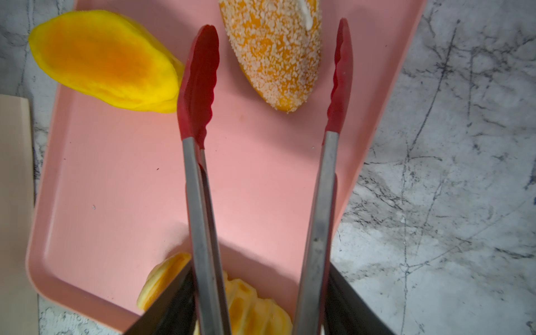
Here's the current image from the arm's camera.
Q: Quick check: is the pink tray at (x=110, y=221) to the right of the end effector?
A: No.
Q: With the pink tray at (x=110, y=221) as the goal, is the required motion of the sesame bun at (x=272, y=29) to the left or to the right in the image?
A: Left.
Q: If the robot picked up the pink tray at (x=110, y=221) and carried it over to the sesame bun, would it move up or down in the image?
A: Up.
